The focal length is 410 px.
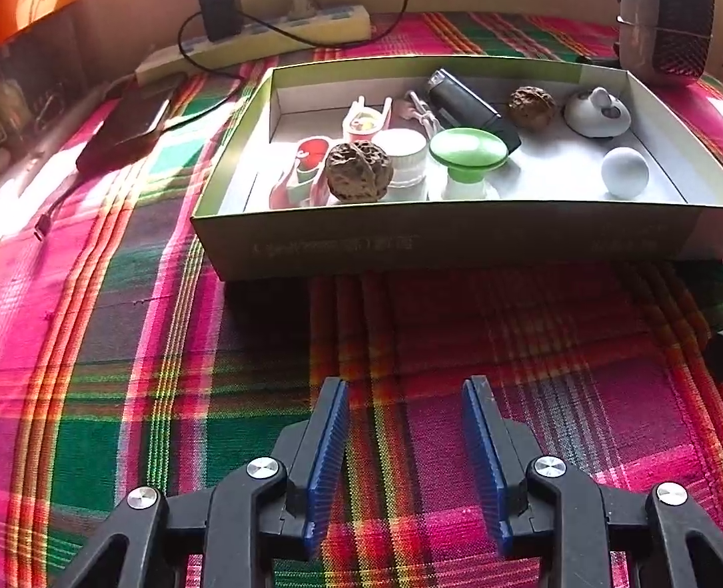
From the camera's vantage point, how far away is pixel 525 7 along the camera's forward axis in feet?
1.398

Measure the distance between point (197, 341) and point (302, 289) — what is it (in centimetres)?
4.7

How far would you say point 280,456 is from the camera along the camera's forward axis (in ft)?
0.282

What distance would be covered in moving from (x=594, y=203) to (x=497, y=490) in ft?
0.345

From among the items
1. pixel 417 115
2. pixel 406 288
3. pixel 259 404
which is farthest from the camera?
pixel 417 115

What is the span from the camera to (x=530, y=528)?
63mm

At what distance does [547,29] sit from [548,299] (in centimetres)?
42.8

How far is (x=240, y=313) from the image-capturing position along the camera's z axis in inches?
6.19

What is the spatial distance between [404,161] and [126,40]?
1.664ft

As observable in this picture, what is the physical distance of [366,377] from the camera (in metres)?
0.135

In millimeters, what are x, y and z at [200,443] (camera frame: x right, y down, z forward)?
(-56, 50, 126)

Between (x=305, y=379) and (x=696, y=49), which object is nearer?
(x=305, y=379)

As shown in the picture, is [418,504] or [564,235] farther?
[564,235]

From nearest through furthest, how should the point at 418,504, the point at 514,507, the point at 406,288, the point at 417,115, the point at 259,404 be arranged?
the point at 514,507, the point at 418,504, the point at 259,404, the point at 406,288, the point at 417,115

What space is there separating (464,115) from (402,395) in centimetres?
14.6

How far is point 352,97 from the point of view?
240 mm

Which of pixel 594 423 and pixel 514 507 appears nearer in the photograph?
pixel 514 507

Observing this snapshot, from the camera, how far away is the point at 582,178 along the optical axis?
0.188 meters

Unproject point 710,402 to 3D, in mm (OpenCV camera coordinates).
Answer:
(127, 42, 107)

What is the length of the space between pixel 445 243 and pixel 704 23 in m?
0.372

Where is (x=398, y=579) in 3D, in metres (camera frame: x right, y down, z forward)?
(0.008, 0.079, 0.094)

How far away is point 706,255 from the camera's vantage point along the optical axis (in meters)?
0.143

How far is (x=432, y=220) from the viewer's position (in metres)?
0.136
